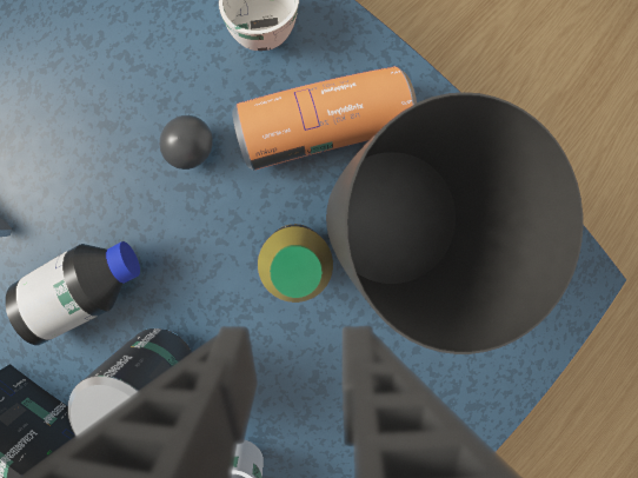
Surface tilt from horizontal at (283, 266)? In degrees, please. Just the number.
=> 0
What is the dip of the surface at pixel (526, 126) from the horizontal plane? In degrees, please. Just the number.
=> 90
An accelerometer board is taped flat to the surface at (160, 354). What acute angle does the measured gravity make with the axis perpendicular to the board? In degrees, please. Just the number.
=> 90
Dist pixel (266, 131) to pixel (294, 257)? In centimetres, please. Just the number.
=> 10.1
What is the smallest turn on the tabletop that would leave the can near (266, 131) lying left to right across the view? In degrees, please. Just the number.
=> 16
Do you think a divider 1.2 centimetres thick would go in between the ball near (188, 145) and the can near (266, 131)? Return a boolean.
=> True
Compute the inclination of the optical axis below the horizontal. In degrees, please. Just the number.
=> 85
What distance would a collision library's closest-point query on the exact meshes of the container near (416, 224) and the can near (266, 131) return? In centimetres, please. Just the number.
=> 0.8
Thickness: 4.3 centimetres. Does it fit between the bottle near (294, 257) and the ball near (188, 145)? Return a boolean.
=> True
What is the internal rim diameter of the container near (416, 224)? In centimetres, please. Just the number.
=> 12.1
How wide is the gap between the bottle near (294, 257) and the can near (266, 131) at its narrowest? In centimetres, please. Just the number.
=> 4.7
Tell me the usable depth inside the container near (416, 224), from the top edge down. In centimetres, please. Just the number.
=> 16.7
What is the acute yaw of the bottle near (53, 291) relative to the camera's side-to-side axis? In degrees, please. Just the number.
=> 24
